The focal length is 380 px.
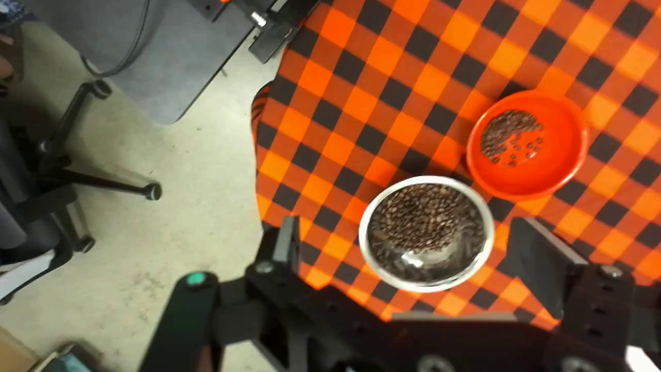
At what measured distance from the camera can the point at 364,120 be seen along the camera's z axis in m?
0.59

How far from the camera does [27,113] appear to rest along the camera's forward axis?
1.42 m

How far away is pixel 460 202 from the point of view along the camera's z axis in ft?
1.95

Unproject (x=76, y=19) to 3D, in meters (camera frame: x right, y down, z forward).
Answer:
(-0.334, -0.220, 0.501)

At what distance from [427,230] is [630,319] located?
546 mm

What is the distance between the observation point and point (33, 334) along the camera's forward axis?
6.237ft

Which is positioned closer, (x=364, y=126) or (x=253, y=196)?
(x=364, y=126)

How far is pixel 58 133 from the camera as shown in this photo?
1329mm

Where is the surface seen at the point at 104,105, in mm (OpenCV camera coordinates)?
(-804, -288, 1351)

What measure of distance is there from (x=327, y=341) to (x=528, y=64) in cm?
58.1

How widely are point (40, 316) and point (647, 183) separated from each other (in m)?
2.37

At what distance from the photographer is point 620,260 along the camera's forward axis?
0.64 meters

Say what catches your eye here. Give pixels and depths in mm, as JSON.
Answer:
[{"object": "silver bowl", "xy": [490, 231], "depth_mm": 565}, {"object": "red bowl", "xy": [560, 139], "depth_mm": 558}]

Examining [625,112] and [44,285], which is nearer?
[625,112]

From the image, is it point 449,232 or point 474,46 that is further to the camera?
point 449,232

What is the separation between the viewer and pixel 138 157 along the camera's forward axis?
142.3 centimetres

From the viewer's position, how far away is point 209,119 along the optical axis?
1.34m

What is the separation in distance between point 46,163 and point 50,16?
1.04 metres
